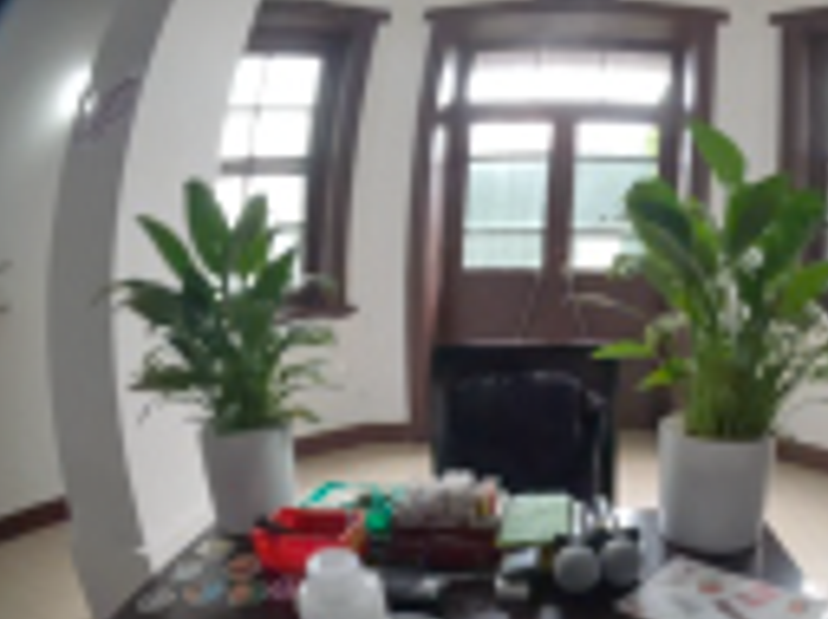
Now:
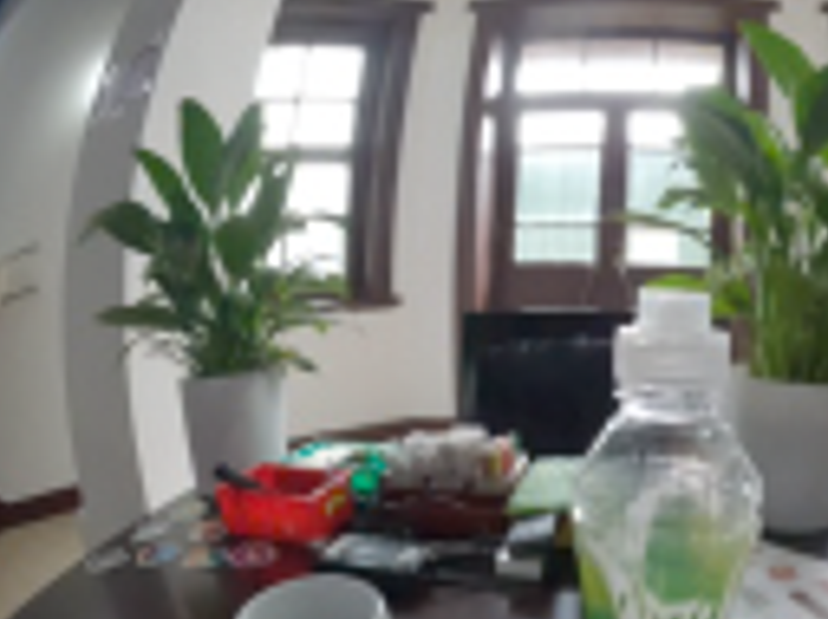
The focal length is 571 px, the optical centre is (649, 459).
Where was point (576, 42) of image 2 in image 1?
[529, 51]
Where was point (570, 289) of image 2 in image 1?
[518, 294]
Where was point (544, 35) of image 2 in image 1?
[497, 45]
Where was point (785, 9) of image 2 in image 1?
[734, 21]
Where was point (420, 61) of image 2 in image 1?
[375, 71]
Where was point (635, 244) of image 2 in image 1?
[581, 251]
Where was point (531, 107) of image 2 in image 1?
[482, 116]
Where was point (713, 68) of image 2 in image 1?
[661, 76]
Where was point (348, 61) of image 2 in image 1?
[306, 70]
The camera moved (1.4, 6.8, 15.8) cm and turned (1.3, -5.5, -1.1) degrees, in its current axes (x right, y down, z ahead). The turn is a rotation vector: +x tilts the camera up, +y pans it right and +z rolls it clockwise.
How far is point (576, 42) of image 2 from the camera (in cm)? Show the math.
Same point in image 1: (529, 51)
Lens distortion: too large to triangulate
Depth by eye ≈ 287.9 cm
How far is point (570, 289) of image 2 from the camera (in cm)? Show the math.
Same point in image 1: (518, 294)
Lens distortion: too large to triangulate
Depth by eye ≈ 342.8 cm
